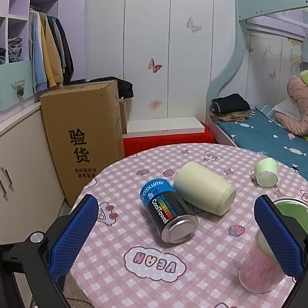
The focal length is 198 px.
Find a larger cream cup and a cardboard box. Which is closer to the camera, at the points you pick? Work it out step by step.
Larger cream cup: pixel (203, 188), depth ≈ 34.2 cm
Cardboard box: pixel (83, 136), depth ≈ 105.7 cm
Compare the depths: 34.2 < 105.7
Answer: larger cream cup
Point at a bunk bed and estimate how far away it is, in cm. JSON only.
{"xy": [305, 143], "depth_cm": 127.2}
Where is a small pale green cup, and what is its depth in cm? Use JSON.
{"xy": [265, 172], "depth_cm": 41.0}
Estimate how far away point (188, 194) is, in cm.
35.6
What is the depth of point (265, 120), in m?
1.69
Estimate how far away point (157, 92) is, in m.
1.75
